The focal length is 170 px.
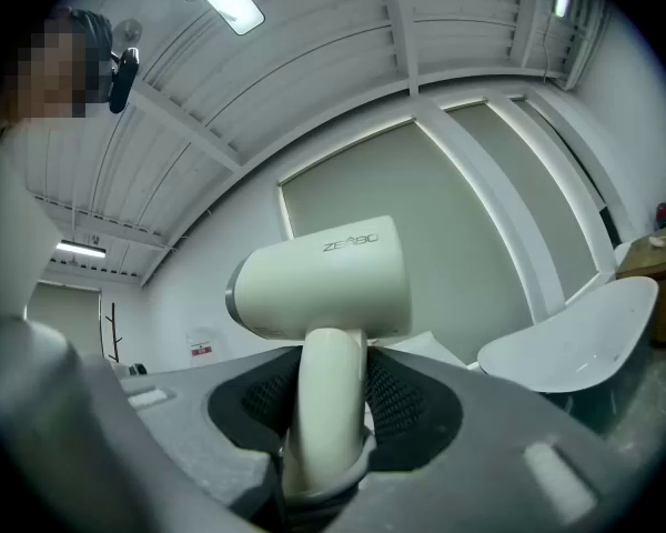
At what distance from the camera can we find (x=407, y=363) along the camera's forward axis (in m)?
0.073

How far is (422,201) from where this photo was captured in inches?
43.66

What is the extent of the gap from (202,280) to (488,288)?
270.8 centimetres

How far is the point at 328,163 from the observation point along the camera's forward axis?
4.844ft

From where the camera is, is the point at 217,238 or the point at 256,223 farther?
the point at 217,238

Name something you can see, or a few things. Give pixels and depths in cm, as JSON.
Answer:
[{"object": "white hair dryer", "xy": [318, 283], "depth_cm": 9.3}]

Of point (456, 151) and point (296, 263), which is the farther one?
point (456, 151)

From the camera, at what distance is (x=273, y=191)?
4.887 feet

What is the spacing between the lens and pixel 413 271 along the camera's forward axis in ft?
3.495

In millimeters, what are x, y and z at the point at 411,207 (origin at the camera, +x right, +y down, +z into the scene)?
(580, -446, 1135)

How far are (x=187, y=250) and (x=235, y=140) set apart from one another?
5.424ft

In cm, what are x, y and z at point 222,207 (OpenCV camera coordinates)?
(-131.9, -70.6, 174.7)

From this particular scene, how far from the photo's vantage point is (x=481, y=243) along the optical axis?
0.912 m

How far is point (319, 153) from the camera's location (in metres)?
1.418

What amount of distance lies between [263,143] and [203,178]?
808 millimetres

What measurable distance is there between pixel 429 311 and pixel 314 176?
1.521m

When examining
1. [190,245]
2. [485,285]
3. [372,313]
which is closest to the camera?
[372,313]

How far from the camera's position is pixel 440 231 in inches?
40.68
